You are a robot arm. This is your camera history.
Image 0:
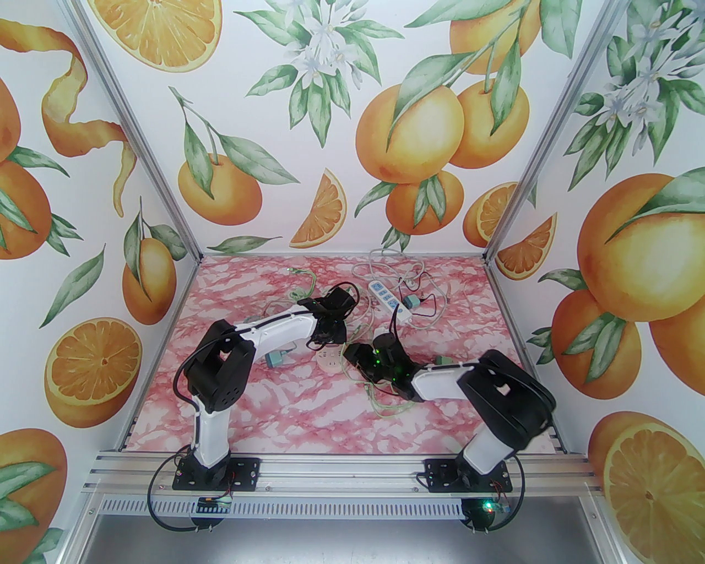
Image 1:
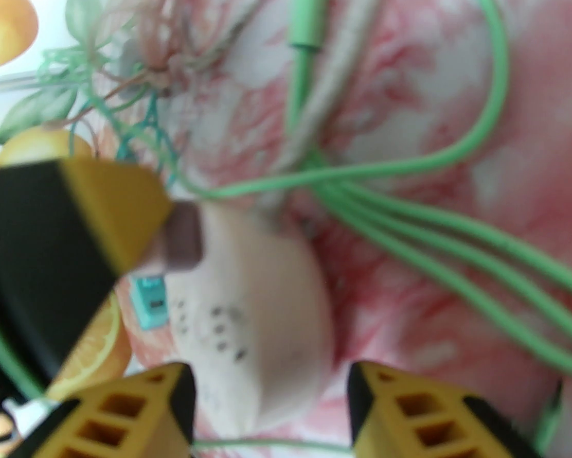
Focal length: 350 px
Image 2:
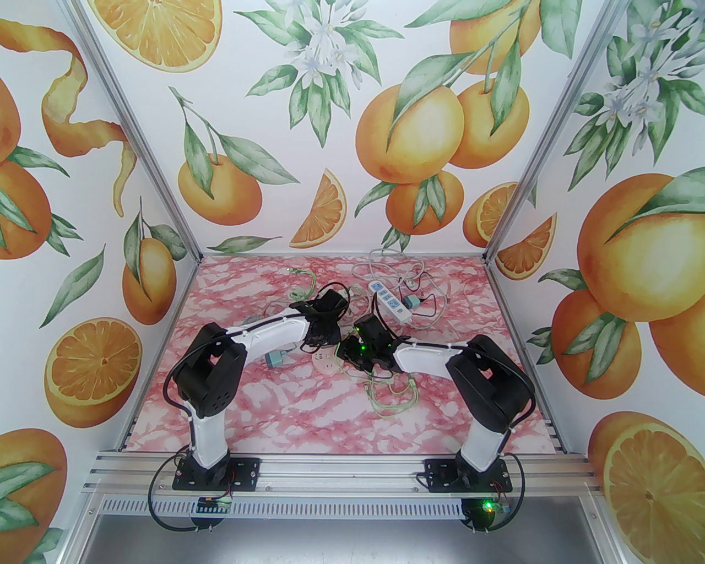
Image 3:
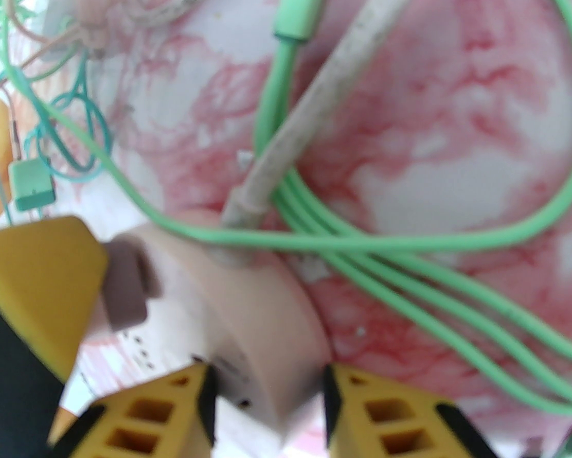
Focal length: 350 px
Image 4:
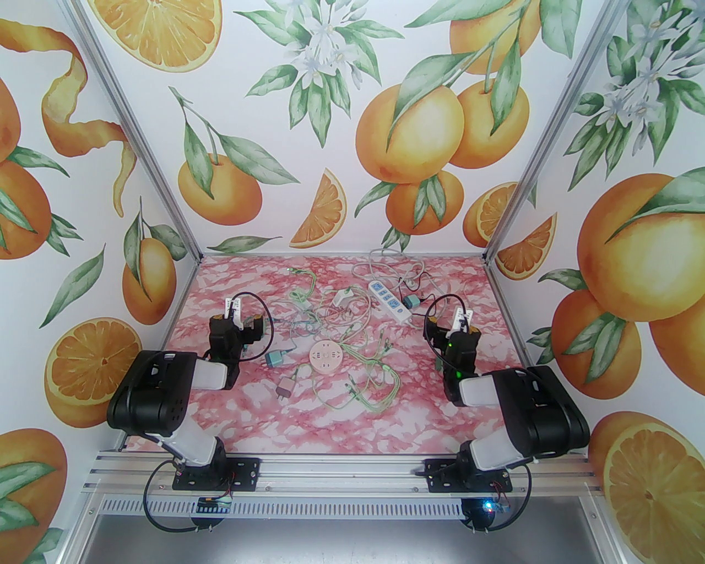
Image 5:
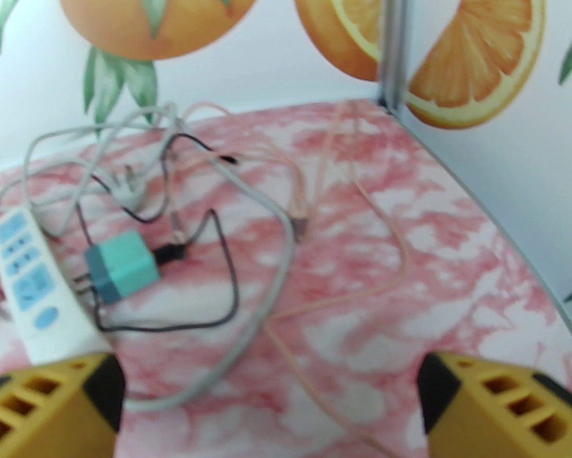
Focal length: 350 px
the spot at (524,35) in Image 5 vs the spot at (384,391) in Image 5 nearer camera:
spot at (384,391) in Image 5
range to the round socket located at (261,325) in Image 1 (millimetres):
92
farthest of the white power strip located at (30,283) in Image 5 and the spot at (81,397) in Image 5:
white power strip located at (30,283) in Image 5
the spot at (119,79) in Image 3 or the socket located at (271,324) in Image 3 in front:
socket located at (271,324) in Image 3
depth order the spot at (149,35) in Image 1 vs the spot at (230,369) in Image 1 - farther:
spot at (149,35) in Image 1
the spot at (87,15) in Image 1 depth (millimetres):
441
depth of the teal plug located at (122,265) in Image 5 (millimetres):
205
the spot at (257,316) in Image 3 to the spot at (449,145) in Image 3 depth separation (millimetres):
23
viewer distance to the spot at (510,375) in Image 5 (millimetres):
69
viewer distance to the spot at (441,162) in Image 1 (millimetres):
76
